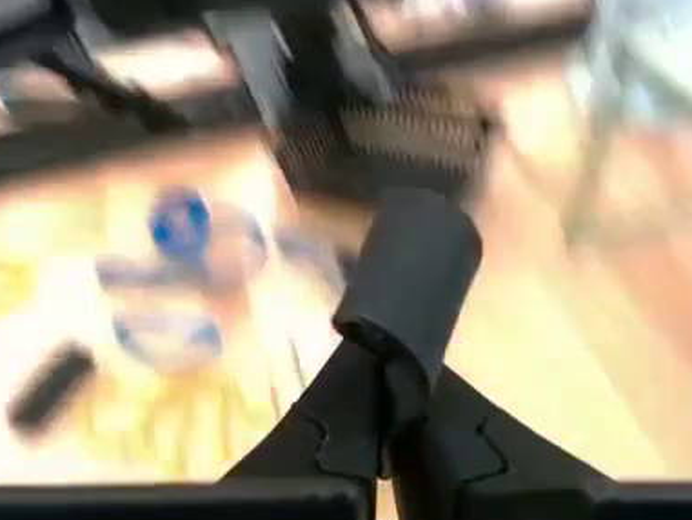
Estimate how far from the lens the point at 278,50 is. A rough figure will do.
approx. 55 centimeters

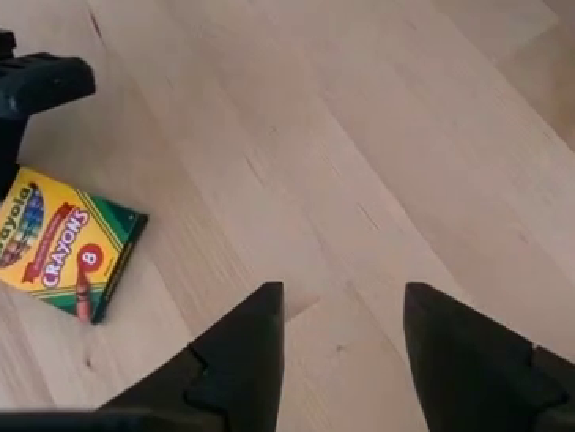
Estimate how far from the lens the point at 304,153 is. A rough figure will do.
approx. 31 centimeters

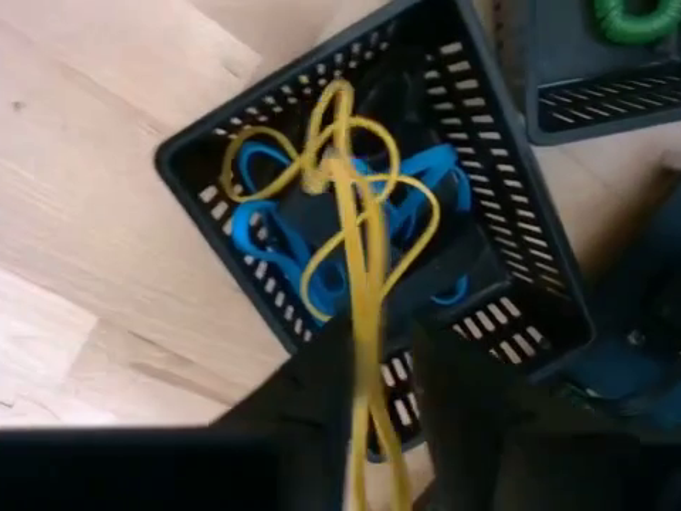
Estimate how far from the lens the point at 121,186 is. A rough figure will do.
approx. 20 centimeters

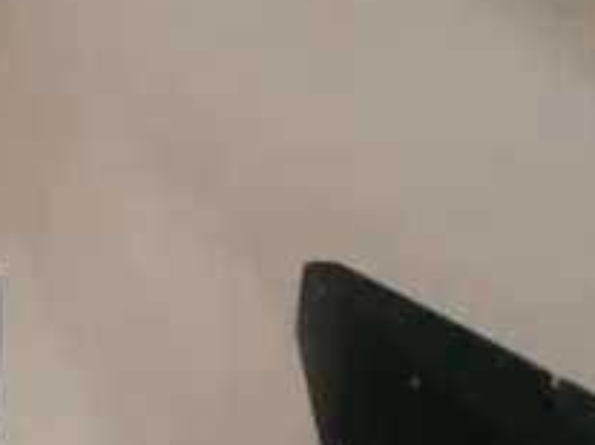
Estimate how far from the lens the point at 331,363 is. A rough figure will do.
approx. 10 centimeters

